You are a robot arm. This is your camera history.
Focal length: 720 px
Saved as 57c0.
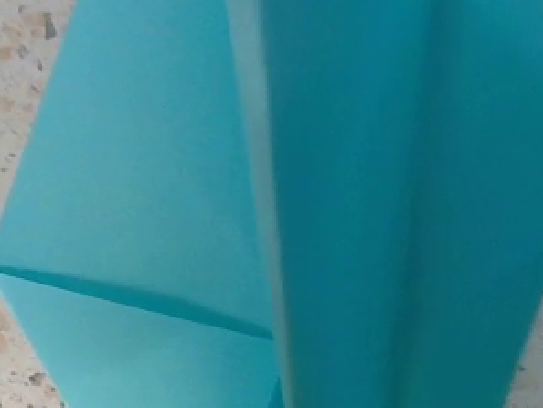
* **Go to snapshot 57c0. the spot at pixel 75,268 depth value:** 12.9 cm.
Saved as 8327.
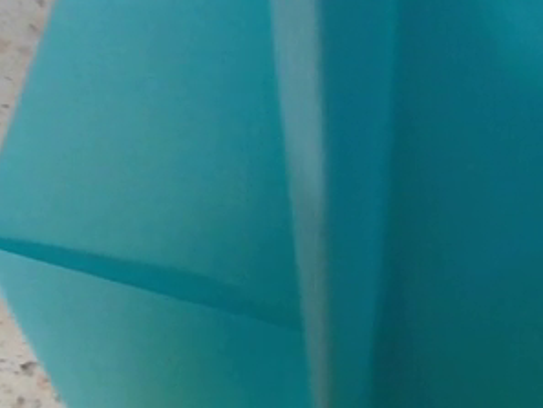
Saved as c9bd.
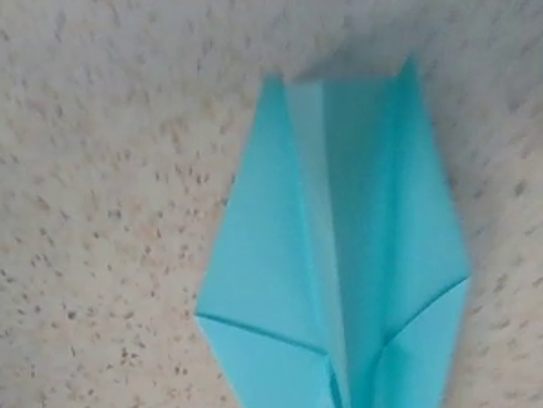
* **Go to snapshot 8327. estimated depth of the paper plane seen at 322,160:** 10.6 cm.
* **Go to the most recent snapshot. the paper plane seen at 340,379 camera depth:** 22.8 cm.
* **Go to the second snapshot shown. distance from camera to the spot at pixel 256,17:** 10.8 cm.
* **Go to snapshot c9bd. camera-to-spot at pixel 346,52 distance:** 28.4 cm.
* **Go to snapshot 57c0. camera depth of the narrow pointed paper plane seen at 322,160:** 11.7 cm.
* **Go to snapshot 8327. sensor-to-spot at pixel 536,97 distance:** 10.4 cm.
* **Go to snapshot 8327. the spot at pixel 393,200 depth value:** 10.6 cm.
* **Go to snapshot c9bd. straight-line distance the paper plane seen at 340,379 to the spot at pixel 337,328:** 1.7 cm.
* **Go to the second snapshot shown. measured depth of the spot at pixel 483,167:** 10.5 cm.
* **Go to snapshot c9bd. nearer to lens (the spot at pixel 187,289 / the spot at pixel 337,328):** The spot at pixel 337,328.
